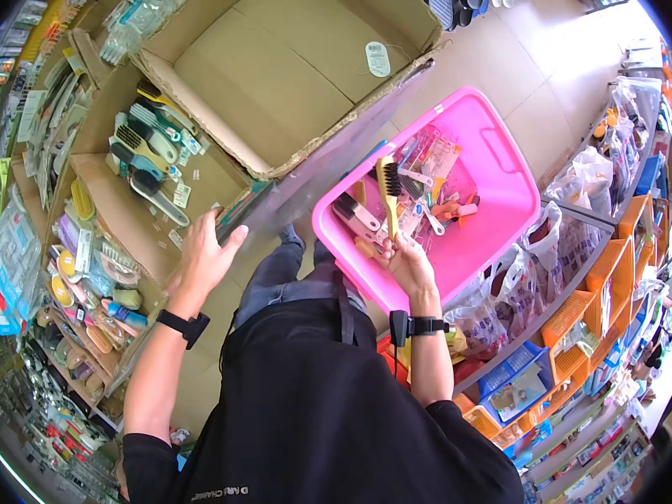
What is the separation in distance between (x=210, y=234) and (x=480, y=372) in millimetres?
918

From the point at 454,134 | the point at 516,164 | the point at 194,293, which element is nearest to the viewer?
the point at 194,293

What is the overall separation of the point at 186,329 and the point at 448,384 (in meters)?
0.442

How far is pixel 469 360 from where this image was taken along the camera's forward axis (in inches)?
47.44

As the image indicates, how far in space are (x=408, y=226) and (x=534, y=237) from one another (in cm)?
78.2

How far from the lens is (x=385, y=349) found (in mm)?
1159

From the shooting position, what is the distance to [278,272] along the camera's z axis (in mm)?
752

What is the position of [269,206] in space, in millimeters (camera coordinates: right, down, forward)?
(-140, -97, 530)

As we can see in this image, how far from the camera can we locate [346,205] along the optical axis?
2.542 feet

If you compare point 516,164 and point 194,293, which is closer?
point 194,293

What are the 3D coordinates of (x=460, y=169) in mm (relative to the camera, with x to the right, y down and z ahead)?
(427, -280, 776)

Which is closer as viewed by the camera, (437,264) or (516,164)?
(516,164)

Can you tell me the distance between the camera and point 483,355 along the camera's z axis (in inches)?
47.10

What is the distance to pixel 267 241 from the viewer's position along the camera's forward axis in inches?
43.59

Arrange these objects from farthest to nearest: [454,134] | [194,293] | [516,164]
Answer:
[454,134] > [516,164] > [194,293]

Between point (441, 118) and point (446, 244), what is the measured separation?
1.303 ft

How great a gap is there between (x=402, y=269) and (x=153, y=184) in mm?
576

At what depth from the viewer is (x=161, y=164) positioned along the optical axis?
1.544 feet

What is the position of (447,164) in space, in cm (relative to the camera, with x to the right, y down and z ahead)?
(35.2, -27.3, 72.4)

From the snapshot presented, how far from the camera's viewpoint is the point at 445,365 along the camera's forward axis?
1.324 ft

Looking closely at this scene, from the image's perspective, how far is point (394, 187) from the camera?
40.7 cm

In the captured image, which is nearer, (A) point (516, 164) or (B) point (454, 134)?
(A) point (516, 164)

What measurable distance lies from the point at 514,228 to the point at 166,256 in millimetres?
929
